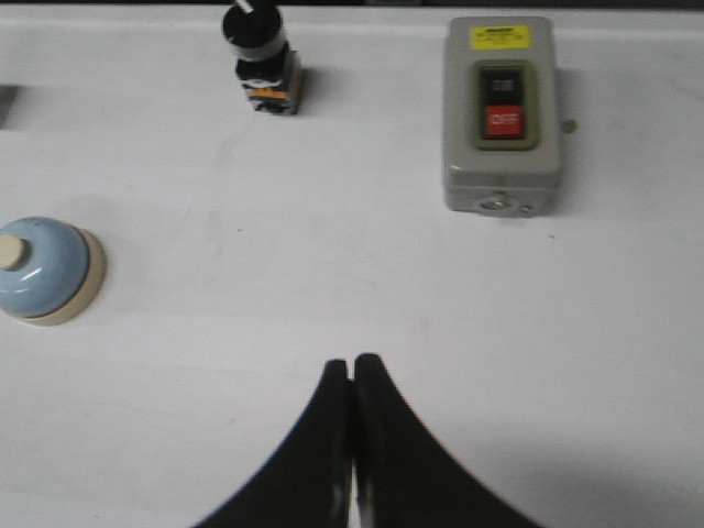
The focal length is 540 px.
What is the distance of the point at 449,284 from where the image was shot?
0.306 m

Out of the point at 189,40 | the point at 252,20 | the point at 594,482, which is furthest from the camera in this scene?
the point at 189,40

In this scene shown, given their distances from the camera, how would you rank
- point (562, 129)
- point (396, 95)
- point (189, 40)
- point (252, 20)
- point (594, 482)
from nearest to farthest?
point (594, 482) < point (252, 20) < point (562, 129) < point (396, 95) < point (189, 40)

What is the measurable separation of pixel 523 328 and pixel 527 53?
0.487ft

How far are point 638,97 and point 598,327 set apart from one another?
5.90 inches

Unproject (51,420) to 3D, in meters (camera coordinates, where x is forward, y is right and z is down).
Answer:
(0.299, -0.163, 0.093)

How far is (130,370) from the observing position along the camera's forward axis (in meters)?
0.305

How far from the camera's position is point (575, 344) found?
288mm

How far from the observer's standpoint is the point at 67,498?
28.4 centimetres

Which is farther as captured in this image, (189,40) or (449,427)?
(189,40)

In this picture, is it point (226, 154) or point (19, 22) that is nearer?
point (226, 154)

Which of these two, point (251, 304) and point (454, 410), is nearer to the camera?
point (454, 410)

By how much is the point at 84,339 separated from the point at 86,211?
0.272ft

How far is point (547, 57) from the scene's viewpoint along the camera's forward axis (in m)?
0.293

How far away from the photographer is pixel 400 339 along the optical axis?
0.298 meters

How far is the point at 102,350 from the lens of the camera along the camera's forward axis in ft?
1.020

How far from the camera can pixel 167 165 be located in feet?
1.153

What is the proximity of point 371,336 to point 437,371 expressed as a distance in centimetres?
4.0

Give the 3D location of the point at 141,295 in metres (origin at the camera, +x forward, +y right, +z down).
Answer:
(0.321, -0.122, 0.026)

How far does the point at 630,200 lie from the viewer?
1.025ft

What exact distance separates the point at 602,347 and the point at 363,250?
0.138 m

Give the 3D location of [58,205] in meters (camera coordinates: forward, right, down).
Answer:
(0.348, -0.185, -0.029)

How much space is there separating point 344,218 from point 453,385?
0.377 ft
